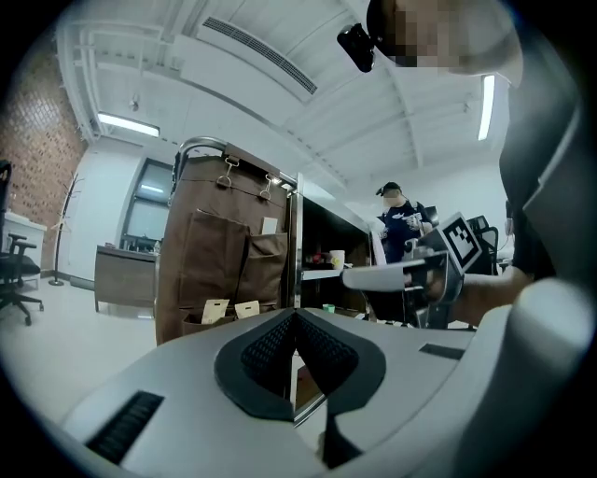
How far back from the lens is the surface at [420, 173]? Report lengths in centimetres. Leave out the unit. 255.0
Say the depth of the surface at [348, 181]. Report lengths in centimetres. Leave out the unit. 373.2
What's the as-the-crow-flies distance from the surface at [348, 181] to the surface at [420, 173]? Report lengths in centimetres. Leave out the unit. 189.0
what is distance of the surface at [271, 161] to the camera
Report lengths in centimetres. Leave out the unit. 271.7
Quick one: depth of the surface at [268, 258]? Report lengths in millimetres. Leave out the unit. 293
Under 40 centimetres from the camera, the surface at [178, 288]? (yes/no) Yes.
